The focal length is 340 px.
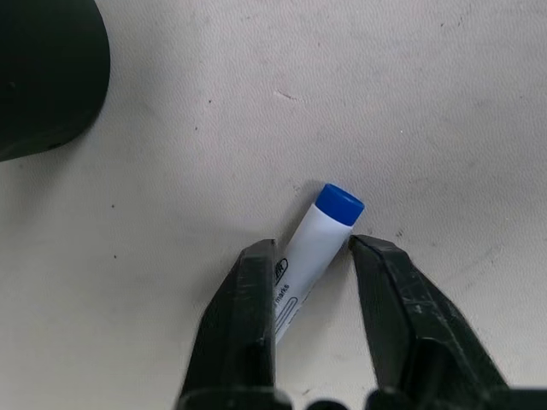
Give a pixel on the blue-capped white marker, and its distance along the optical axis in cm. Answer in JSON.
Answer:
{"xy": [315, 243], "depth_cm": 9.4}

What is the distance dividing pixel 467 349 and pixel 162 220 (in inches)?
3.55

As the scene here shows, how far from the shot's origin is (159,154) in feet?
0.34

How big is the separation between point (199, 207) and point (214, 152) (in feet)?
0.06

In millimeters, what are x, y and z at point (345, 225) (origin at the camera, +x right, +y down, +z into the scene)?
(20, 5, 93)

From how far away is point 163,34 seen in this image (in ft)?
0.31

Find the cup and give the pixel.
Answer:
[43,73]

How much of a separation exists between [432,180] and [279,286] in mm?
56

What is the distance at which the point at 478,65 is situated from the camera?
92 mm

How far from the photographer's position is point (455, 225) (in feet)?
0.34

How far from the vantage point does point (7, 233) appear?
11.7 centimetres

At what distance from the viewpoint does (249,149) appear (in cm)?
10.3

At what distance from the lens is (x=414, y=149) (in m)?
0.10

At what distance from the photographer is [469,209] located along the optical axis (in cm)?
10.3

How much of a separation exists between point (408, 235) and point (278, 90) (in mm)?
60

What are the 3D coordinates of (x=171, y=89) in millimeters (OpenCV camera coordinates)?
(-30, -35, 99)
